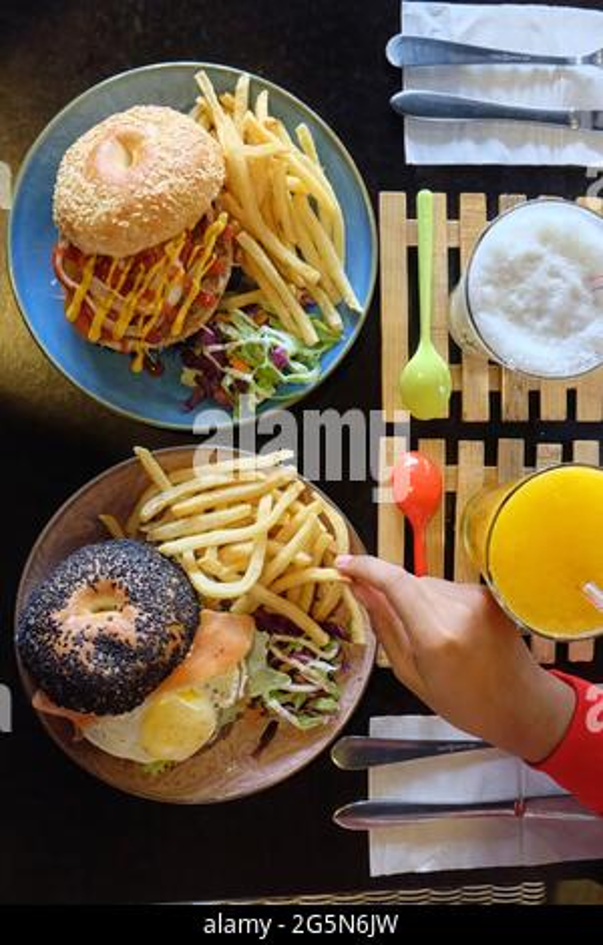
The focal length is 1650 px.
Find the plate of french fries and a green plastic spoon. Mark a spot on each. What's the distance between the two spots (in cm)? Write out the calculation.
Plate of french fries: at (270, 244), depth ~ 117.7 cm
Green plastic spoon: at (425, 358), depth ~ 120.8 cm
Offset across the image ~ 13.8 cm
Depth offset = 120.8 - 117.7 = 3.1 cm
Total distance = sqrt(offset across the image**2 + depth offset**2) = sqrt(13.8**2 + 3.1**2) = 14.1 cm
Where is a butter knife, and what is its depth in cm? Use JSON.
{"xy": [457, 811], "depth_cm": 123.4}
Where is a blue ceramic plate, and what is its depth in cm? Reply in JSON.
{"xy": [41, 244], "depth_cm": 118.2}
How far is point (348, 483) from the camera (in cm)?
123.0
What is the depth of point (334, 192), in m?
1.204
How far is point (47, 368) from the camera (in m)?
1.217
